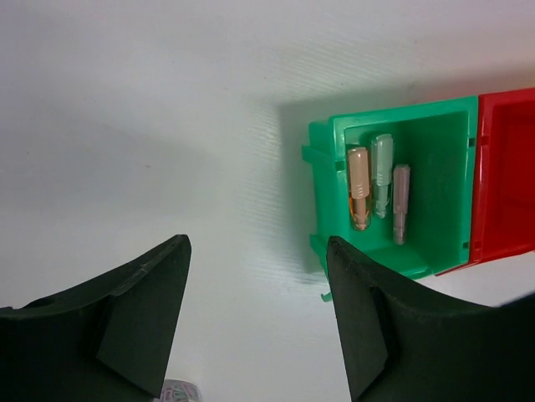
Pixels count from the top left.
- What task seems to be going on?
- The robot seems to be sorting small items into coloured containers.
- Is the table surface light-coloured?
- Yes, it's whitish.
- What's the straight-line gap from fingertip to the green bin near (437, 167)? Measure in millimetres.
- 205 millimetres.
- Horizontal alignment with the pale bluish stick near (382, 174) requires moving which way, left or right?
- Right.
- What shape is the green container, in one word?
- Rectangular
